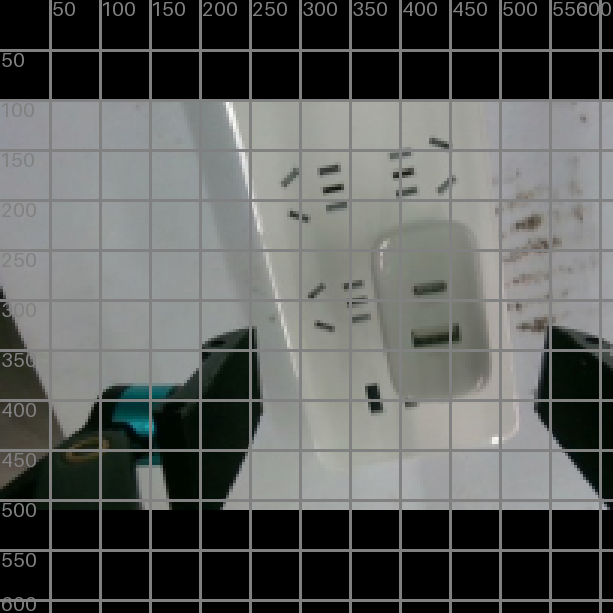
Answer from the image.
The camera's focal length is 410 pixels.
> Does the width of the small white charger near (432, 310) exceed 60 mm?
no
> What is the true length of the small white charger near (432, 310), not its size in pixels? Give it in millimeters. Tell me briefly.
70 mm, roughly.
